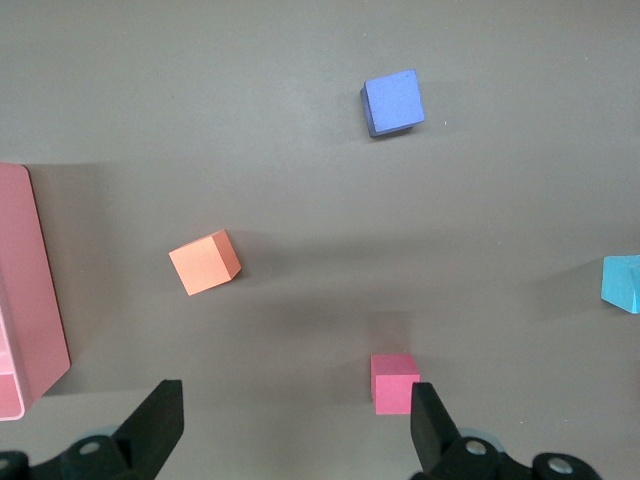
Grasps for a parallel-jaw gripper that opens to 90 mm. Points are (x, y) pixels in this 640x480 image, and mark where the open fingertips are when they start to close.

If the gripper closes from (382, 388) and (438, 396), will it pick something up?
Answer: No

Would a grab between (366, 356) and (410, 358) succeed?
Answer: No

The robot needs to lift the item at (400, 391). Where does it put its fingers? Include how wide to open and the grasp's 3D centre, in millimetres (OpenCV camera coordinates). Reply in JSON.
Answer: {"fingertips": [[367, 376], [406, 388]], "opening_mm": 59, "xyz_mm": [90, 194, 543]}

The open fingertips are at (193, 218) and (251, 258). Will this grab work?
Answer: No

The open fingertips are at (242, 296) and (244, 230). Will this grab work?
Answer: No

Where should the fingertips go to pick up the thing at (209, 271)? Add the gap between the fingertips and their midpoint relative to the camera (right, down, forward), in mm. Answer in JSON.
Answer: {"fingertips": [[206, 292], [208, 227]], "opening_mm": 89, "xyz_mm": [-151, 21, 506]}

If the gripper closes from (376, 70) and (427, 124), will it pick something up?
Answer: Yes

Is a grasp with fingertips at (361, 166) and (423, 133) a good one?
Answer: No

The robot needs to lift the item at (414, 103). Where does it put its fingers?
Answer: [[358, 114], [422, 97]]

